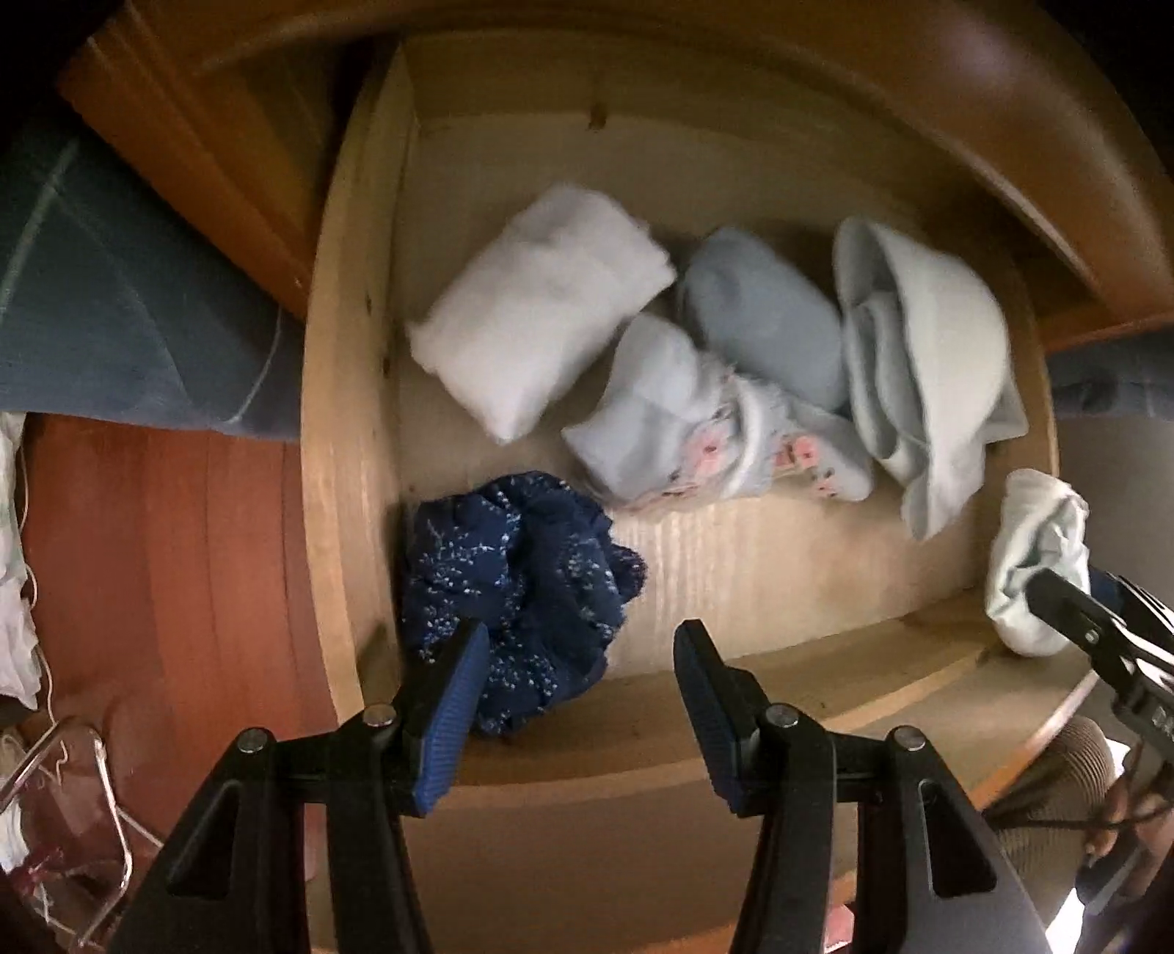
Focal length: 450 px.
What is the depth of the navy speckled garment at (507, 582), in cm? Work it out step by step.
Physical span ≈ 8.0 cm
Endpoints: (435, 500), (595, 682)
Apparent span = √((595 - 435)² + (682 - 500)²) = 242 px
Distance = focal length · physical span / apparent span = 450 · 8.0 / 242 = 14.9 cm
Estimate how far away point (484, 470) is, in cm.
17.3
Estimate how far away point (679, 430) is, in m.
0.13
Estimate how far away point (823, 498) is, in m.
0.20
